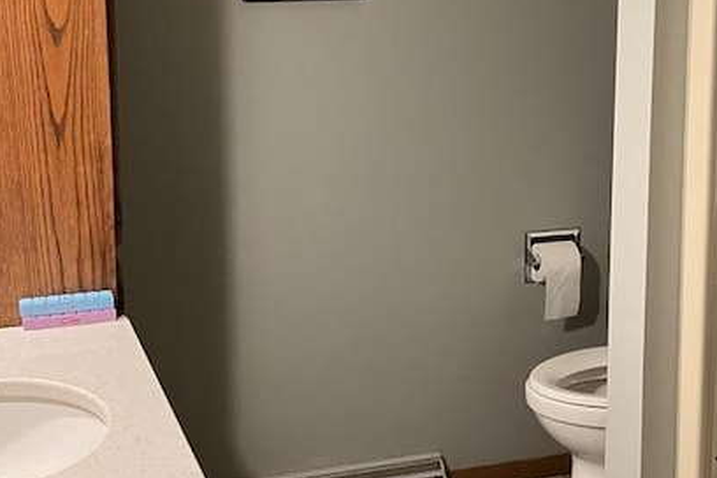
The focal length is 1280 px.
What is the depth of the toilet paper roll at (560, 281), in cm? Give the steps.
Edge pixels: (556, 240), (560, 321)
True span ≈ 20.7 cm
Span in pixels = √((560 - 556)² + (321 - 240)²) = 81 px
Distance from the camera = focal length · true span / span in pixels = 1280 · 20.7 / 81 = 327.1 cm
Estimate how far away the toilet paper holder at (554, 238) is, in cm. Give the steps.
Edge pixels: (523, 257), (582, 257)
True span ≈ 15.2 cm
Span in pixels = 582 - 523 = 59 px
Distance from the camera = focal length · true span / span in pixels = 1280 · 15.2 / 59 = 329.8 cm
